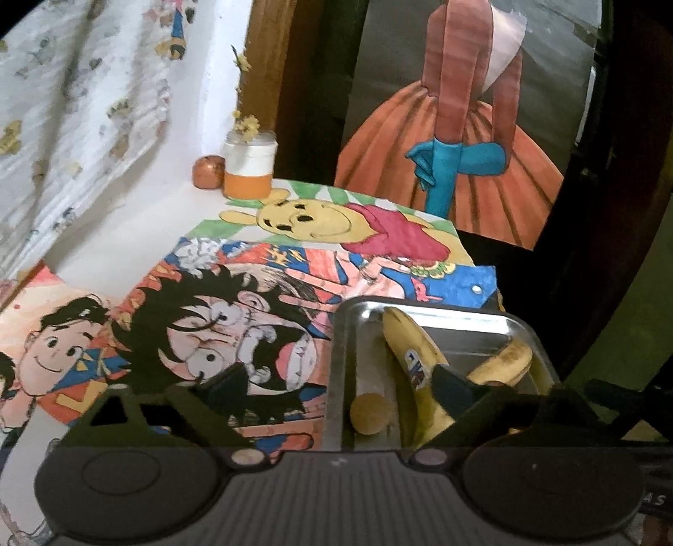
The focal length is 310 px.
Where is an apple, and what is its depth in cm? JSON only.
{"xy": [207, 172], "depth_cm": 45.8}
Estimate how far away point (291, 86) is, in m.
0.495
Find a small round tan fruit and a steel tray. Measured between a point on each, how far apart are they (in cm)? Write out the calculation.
Small round tan fruit: at (370, 414), depth ≈ 18.1 cm
Steel tray: at (463, 313), depth ≈ 28.7 cm
Offset across the image ≈ 11.5 cm
Depth offset = 28.7 − 18.1 = 10.6 cm
Total distance = √(offset across the image² + depth offset²) = √(11.5² + 10.6²) = 15.6 cm
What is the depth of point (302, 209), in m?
0.463
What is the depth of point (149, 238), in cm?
33.2
